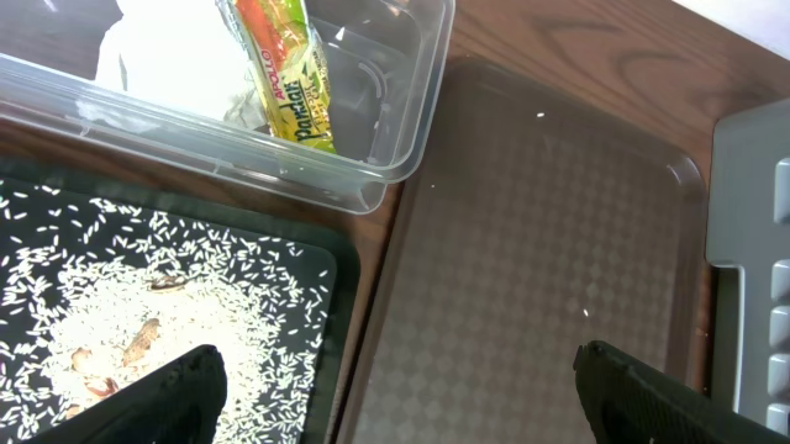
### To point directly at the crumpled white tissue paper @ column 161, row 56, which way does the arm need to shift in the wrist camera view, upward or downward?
Up, in the camera frame.

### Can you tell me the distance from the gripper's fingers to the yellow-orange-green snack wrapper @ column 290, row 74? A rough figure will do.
Something like 0.23 m.

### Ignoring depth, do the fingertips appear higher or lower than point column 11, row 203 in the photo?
In the photo, the fingertips appear lower than point column 11, row 203.

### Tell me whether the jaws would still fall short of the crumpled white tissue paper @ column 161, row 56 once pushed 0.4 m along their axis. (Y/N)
N

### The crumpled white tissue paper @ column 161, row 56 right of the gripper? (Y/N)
N

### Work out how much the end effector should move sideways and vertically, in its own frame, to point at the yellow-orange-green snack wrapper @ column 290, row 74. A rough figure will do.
It's 0.07 m left and 0.04 m up in the gripper's frame.

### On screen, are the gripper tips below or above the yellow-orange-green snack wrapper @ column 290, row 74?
In the 2D image, the gripper tips are below the yellow-orange-green snack wrapper @ column 290, row 74.

